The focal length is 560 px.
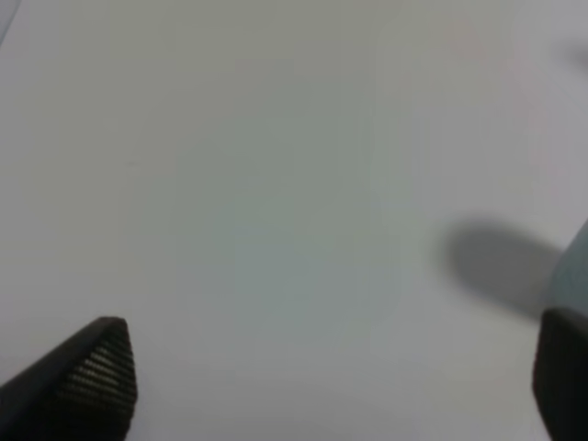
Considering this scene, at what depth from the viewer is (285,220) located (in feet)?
1.410

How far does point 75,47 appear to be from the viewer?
0.568 meters

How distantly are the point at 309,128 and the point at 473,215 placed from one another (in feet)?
0.522

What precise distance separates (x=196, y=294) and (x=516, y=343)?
215 mm

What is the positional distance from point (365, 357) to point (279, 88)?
276 millimetres

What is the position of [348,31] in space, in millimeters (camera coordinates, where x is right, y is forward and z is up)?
(58, 582, 192)

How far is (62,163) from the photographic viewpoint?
0.469 metres

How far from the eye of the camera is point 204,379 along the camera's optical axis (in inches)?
13.82

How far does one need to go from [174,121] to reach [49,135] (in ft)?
0.352

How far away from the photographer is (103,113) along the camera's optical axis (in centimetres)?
50.7

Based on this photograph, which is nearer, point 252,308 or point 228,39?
point 252,308

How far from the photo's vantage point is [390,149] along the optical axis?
47.6 cm

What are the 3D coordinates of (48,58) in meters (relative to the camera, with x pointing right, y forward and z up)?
(-0.242, 0.557, 0.157)

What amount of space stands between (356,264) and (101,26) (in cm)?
38.7

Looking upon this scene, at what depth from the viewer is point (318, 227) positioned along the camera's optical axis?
0.425 metres

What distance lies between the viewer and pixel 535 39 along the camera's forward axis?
57.2 cm

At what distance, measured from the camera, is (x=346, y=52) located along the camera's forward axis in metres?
0.560

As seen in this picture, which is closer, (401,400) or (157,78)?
(401,400)

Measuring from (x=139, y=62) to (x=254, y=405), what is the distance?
0.362 m

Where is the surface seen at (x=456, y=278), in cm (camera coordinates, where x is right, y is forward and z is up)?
(11.5, 39.4, -4.3)
